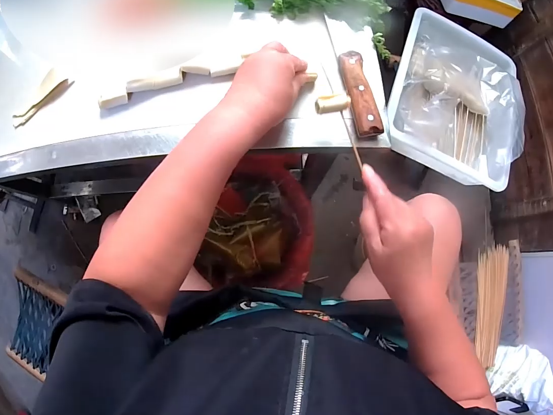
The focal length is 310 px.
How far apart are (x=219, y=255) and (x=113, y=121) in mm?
365

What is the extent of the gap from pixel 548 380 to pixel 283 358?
2.392 ft

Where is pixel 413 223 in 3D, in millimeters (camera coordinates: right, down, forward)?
(133, 15, 286)

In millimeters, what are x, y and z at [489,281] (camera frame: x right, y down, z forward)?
(503, 172, 606)

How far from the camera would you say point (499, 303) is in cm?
59.8

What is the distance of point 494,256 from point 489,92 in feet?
1.29

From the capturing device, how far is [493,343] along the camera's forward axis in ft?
1.93

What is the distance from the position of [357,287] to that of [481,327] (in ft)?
1.28

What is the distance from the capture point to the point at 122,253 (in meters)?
0.23

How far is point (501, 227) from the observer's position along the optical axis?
2.742 ft

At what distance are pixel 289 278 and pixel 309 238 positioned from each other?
8.7cm

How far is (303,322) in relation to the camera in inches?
11.74

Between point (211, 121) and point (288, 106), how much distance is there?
0.263 ft

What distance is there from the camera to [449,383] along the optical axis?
0.26 m

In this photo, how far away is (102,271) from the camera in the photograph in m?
0.23

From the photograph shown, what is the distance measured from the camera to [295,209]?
610 mm

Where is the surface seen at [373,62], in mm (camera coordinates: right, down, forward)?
(127, -197, 378)

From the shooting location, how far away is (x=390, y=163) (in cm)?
89.2
